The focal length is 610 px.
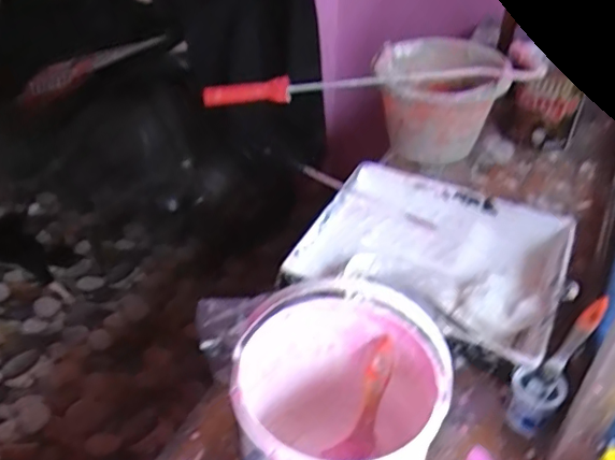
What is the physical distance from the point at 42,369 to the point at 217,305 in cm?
116.7

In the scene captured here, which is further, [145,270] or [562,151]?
[145,270]

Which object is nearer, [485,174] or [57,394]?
[485,174]

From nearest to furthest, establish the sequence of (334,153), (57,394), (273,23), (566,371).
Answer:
(566,371) → (273,23) → (57,394) → (334,153)

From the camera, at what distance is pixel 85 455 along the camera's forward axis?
1513 mm

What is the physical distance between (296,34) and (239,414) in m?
1.143

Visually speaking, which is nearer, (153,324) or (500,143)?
(500,143)

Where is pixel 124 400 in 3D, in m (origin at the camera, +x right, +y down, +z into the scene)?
(-0.488, 0.453, 1.610)

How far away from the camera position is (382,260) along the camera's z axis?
88.0 centimetres

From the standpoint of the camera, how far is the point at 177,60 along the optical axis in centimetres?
155.1

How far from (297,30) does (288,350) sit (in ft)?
3.408

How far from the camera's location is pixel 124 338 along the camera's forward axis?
1.770m

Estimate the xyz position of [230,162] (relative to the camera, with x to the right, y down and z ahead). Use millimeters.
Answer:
(-229, -200, 1801)

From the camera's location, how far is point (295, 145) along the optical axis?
1.821m

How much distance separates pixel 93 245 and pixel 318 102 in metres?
1.005

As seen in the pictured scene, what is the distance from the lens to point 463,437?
2.313 ft

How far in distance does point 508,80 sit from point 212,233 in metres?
1.171

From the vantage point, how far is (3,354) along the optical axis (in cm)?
173.0

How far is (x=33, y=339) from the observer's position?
1.771m

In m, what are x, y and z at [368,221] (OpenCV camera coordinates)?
(0.095, -0.013, 0.947)

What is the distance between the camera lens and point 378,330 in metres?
0.626

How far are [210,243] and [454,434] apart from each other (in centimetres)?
140.1

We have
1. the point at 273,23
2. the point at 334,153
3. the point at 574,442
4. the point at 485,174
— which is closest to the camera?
the point at 574,442
